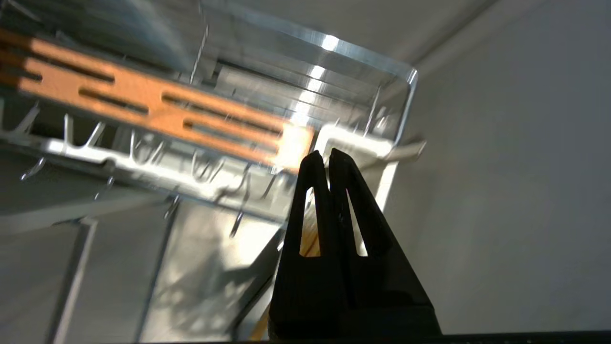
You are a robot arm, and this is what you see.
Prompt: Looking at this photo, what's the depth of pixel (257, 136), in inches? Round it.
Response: 13 in.

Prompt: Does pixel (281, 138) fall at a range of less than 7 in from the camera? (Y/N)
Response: N.

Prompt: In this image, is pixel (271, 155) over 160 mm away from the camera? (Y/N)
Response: Y.

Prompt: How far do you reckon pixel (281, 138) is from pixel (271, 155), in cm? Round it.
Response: 2 cm.

